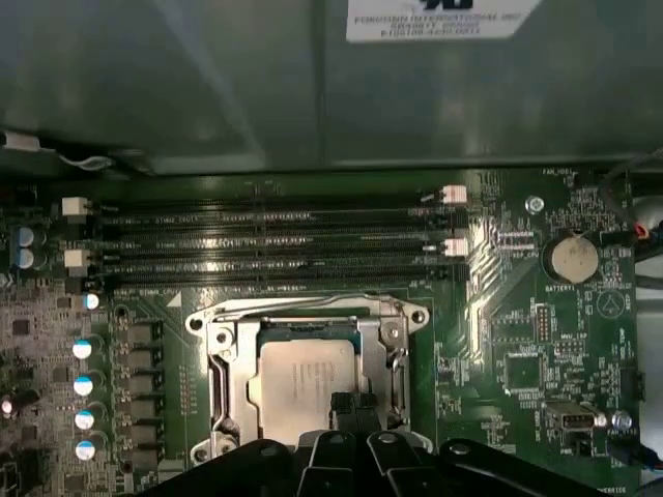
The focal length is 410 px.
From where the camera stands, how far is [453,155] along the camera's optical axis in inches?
6.49

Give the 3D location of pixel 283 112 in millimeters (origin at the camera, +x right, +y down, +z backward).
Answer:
(-12, -37, -109)

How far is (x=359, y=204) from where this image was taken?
0.174 metres

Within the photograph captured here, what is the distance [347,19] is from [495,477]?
4.07 inches

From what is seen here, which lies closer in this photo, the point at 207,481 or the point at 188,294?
the point at 207,481

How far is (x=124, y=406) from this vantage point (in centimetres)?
17.3

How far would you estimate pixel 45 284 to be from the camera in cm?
17.2

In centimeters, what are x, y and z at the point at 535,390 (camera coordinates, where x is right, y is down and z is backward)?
(8.9, 6.0, -17.6)

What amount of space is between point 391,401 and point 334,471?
8.1 cm

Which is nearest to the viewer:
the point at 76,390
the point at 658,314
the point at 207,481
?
the point at 207,481

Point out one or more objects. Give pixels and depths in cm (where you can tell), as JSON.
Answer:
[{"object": "thin wire lever", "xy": [325, 300]}, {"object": "cpu cover", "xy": [229, 357], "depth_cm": 17.2}, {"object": "coin battery", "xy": [574, 259], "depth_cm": 17.1}]

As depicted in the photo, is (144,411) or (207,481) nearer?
(207,481)

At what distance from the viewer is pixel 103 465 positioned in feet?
0.568

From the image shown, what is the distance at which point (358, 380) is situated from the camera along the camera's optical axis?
16.8cm

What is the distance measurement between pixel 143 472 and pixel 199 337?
0.063m

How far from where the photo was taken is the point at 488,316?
0.578ft

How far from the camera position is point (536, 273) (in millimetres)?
176

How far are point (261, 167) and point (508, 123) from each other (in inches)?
3.68
